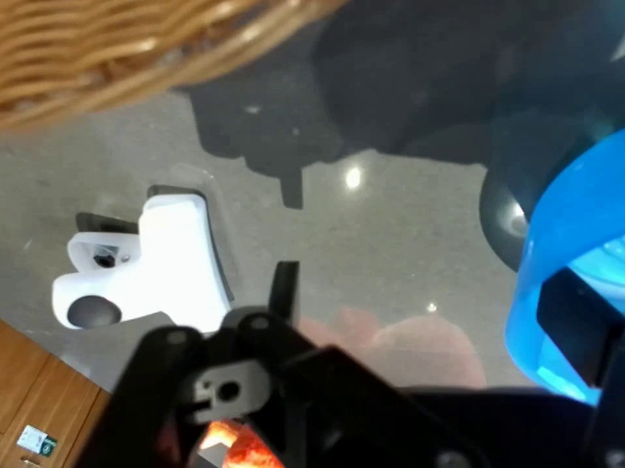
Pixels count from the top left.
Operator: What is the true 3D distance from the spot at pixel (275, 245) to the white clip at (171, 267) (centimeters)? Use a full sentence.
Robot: As the crow flies, the spot at pixel (275, 245) to the white clip at (171, 267) is 4.5 cm.
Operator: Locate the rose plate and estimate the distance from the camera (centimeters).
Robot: I can't find the rose plate in this picture.
